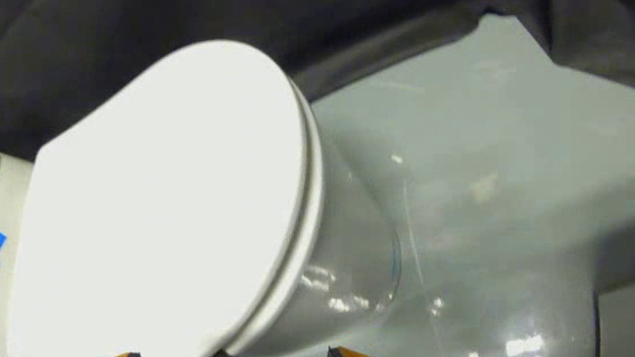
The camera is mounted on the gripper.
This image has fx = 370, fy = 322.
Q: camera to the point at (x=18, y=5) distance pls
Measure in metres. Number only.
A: 0.381
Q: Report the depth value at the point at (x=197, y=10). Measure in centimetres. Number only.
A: 51.1
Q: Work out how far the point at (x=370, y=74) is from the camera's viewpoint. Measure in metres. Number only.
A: 0.658
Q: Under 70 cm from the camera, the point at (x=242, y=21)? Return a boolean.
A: True
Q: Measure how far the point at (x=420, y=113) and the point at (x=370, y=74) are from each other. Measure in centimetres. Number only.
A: 13.8
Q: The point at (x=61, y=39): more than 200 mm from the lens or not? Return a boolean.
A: True
